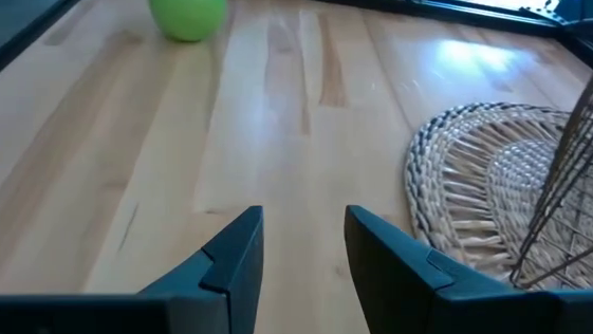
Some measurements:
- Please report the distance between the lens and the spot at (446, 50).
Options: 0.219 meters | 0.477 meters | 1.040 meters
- 0.477 meters
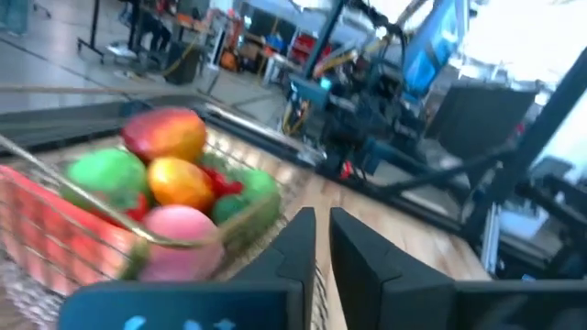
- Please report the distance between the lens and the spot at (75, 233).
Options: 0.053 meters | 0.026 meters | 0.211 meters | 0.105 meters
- 0.211 meters
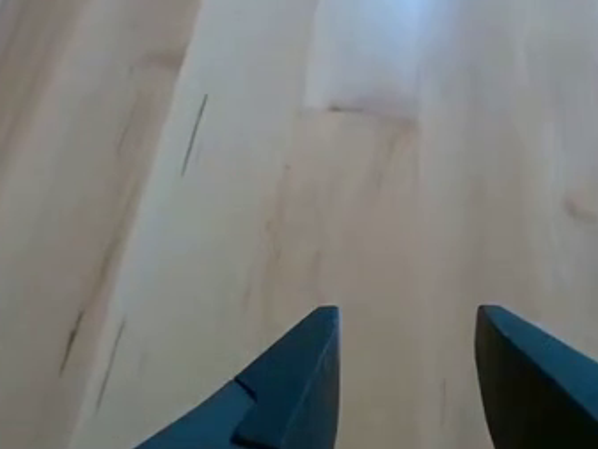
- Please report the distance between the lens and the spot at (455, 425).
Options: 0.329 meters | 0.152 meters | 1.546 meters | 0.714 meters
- 0.152 meters
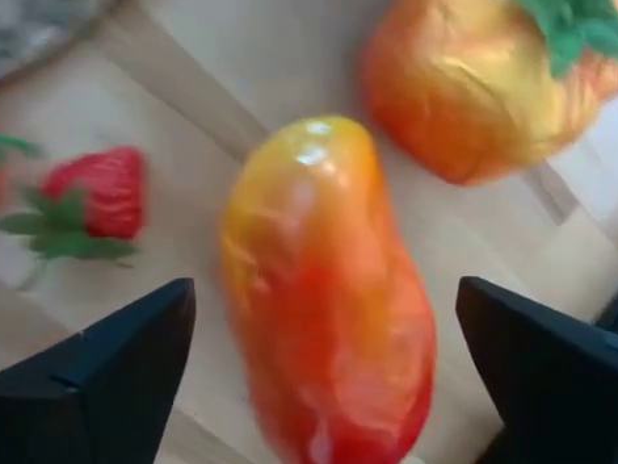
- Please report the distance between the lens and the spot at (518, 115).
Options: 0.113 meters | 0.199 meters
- 0.113 meters
